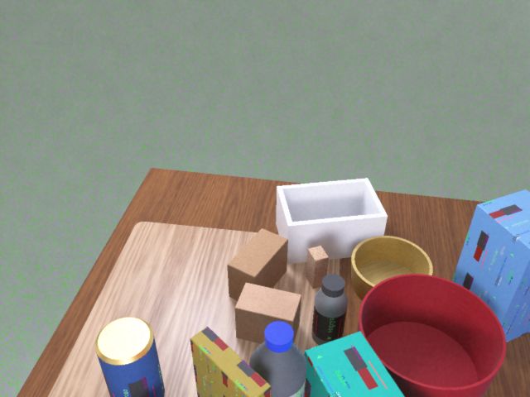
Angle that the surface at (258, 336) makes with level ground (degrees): 90 deg
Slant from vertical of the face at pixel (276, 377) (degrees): 28 deg
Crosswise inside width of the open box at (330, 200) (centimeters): 8.7 centimetres
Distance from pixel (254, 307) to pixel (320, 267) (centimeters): 13.8 centimetres
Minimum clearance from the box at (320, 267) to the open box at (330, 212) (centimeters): 2.8 centimetres
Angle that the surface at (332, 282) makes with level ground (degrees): 0 deg
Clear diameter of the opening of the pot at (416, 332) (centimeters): 17.1 centimetres
